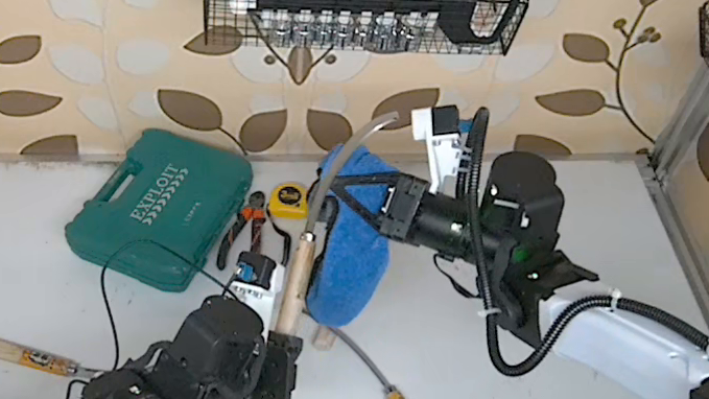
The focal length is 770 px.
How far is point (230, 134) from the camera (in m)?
1.239
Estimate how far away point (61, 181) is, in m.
1.220
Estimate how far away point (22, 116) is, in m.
1.204
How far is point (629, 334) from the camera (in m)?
0.586
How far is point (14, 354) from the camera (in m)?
0.990
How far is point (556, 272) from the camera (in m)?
0.701
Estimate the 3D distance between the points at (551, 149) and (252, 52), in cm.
51.9
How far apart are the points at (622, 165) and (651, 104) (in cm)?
10.3
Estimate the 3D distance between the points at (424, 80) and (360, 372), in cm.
45.2
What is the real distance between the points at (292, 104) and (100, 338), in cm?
60.5
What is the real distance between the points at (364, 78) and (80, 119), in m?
0.445
